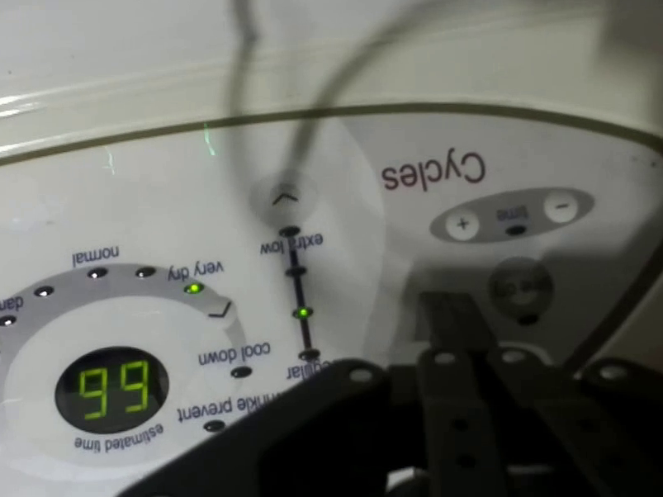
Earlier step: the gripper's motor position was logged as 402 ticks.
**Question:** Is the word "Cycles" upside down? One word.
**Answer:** Yes

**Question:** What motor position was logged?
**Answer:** The logged motor position was 402 ticks.

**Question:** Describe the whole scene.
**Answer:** A pale appliance control panel is seen upside down, with printed labels, buttons and rows of small indicator lights. Some parts glow green. A black gripper reaches in from the lower right, and shadows fall across the panel.

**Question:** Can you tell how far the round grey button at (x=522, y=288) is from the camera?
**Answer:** 0.183 m

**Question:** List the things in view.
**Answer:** A pale control panel with buttons, small indicator lights and a digital display, plus a black gripper.

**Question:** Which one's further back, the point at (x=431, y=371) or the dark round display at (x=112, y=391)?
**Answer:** the dark round display at (x=112, y=391)

